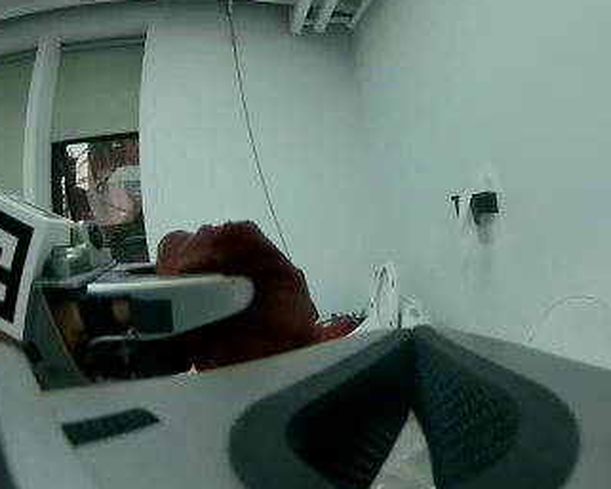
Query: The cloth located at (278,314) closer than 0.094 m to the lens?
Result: No
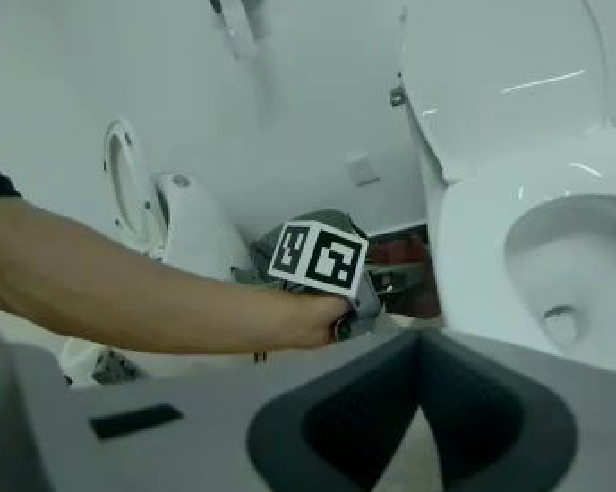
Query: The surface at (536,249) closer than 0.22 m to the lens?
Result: No
